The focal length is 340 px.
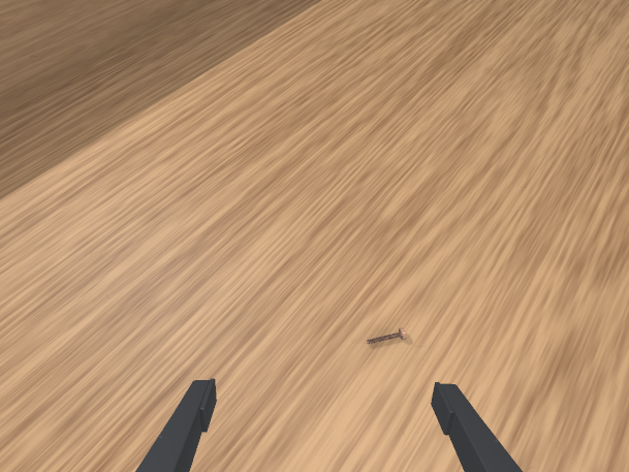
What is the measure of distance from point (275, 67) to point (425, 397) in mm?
363

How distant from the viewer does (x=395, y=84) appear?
1.164 feet

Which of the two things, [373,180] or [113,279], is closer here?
[113,279]

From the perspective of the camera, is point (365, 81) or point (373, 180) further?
point (365, 81)

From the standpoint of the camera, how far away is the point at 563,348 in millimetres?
199

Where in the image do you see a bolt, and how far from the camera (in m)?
[388, 337], 0.205 m

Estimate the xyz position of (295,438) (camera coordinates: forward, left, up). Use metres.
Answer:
(0.183, 0.010, -0.109)

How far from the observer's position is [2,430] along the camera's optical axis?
194 millimetres

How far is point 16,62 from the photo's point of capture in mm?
365

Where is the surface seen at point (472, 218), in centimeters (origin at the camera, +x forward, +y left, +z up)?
(25.4, -11.9, 1.3)

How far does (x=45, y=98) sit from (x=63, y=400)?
35.2 cm

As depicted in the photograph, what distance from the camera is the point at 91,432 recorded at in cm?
19.1

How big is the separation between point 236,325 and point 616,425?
0.216 meters

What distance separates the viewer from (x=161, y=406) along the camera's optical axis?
196 millimetres

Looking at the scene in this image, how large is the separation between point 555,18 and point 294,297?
1.527ft

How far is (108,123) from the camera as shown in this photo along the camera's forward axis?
35.0 cm

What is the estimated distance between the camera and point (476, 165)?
284 mm
